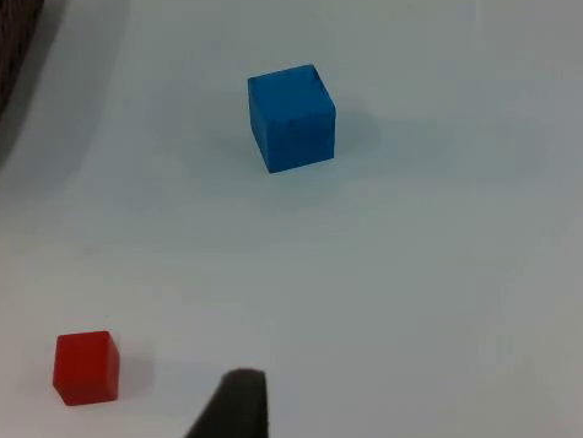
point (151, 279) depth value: 0.474m.
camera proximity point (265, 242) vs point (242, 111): Point (265, 242).
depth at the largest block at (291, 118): 0.494m.
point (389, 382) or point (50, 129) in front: Point (389, 382).
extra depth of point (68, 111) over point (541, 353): 0.148m.
